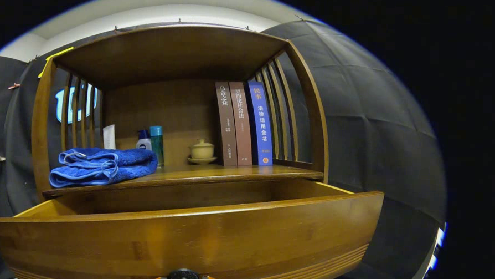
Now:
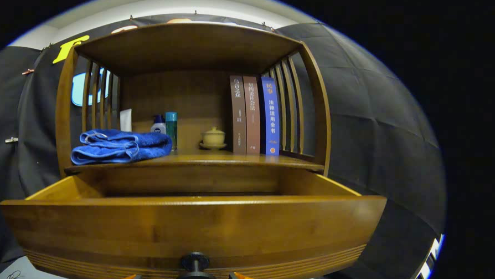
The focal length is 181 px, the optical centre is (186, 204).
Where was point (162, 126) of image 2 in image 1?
[147, 141]
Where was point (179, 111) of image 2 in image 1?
[164, 124]
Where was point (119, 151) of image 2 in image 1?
[97, 172]
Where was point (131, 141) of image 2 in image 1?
[110, 160]
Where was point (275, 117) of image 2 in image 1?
[265, 124]
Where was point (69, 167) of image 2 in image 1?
[47, 190]
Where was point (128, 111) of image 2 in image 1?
[111, 127]
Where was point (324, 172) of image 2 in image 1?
[323, 179]
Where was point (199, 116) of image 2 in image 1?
[185, 128]
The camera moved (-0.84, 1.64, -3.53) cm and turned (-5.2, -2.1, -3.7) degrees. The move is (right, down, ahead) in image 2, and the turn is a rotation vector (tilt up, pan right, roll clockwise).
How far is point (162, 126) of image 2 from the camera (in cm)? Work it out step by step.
Same point in image 1: (147, 141)
Lens distortion: too large to triangulate
Depth ≈ 53.5 cm
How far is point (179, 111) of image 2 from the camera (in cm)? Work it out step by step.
Same point in image 1: (164, 124)
Lens distortion: too large to triangulate
Depth ≈ 56.3 cm
